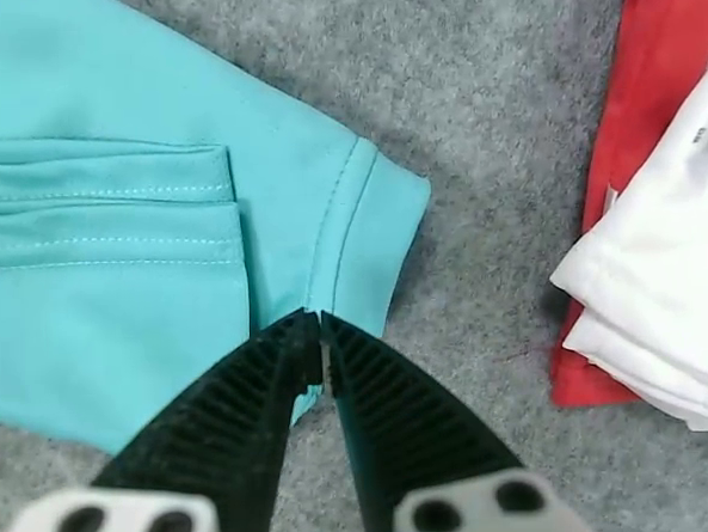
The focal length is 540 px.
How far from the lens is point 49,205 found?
0.15 metres

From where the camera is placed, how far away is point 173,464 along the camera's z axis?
0.09 meters

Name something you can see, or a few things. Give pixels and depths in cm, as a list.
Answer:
- teal shirt [115,249]: 15.5 cm

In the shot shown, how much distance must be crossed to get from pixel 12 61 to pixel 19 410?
103 mm

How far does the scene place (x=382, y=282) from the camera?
159mm

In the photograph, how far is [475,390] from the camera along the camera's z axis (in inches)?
7.98

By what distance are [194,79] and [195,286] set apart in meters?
0.06

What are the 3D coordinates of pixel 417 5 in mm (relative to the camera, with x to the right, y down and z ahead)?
(20, -81, 168)

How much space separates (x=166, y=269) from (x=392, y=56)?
95 mm

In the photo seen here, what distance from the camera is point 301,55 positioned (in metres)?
0.17

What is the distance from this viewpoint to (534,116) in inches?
7.15

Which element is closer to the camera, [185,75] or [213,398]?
[213,398]

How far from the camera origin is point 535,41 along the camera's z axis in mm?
176

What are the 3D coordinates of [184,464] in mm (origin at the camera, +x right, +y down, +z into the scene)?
(-26, 31, 86)

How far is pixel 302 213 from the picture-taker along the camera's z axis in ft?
0.50

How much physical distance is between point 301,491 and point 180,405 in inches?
4.60

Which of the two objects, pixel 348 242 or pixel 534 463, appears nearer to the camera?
pixel 348 242

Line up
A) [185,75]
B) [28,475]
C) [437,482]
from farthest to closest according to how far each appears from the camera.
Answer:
[28,475] > [185,75] > [437,482]
